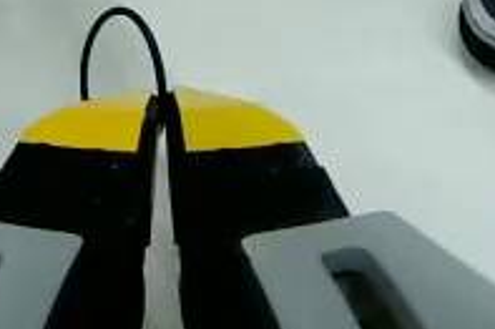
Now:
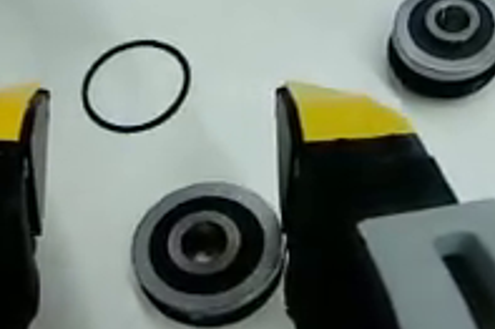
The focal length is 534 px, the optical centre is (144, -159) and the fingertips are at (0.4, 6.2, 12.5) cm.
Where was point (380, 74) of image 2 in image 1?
[452, 53]
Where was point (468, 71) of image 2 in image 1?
out of view
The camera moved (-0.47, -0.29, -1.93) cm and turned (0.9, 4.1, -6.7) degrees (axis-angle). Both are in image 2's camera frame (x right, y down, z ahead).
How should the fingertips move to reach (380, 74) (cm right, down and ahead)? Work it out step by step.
Match in image 1: (452, 53)
Lens distortion: too large to triangulate
Depth by eye ≈ 16.3 cm
Right of the camera ≈ 8.4 cm
Down from the camera ≈ 8.3 cm
Offset = (right, down, depth) - fingertips = (8.4, 8.3, 16.3) - (0.4, 6.2, 12.5) = (8.0, 2.1, 3.8) cm
Would closing now pinch that exact spot? no
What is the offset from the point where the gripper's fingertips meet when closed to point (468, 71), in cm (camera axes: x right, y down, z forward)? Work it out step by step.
Match in image 1: out of view, so can't triangulate
Depth by eye ≈ 13.5 cm
Right of the camera ≈ 10.3 cm
Down from the camera ≈ 7.3 cm
Offset = (right, down, depth) - fingertips = (10.3, 7.3, 13.5) - (0.4, 6.2, 12.5) = (9.9, 1.1, 1.0) cm
Would closing now pinch that exact spot? no
